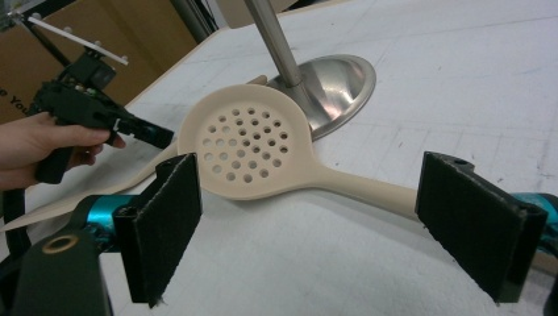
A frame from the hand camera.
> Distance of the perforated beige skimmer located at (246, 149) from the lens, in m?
0.224 m
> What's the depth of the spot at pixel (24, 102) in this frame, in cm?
155.9 cm
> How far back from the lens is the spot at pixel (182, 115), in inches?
15.6 in
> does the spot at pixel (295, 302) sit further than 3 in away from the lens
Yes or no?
yes
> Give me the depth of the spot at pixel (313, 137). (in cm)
23.0 cm
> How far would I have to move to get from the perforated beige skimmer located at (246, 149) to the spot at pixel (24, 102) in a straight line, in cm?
193.8 cm
